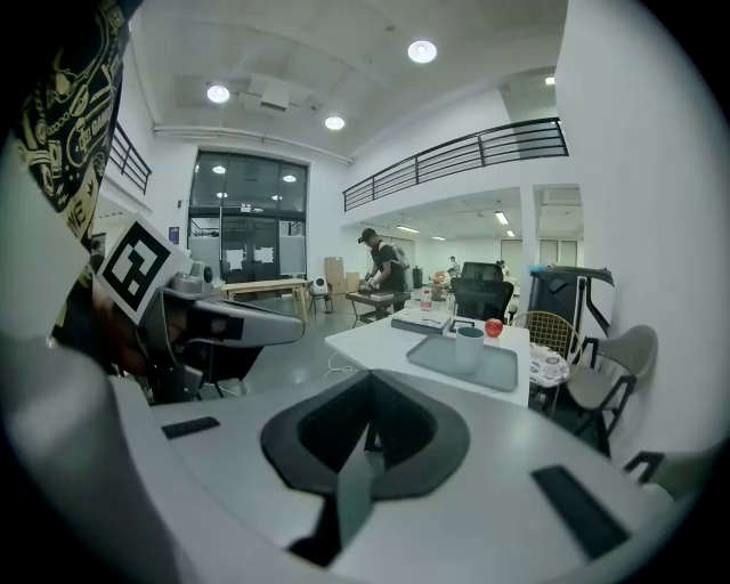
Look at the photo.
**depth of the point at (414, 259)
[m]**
7.048 m

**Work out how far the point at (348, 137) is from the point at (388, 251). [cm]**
477.9 cm

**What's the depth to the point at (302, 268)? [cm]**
554.8 cm

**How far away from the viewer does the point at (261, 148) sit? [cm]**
376.3 cm

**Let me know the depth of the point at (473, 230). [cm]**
494.4 cm

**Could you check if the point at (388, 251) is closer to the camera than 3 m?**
yes

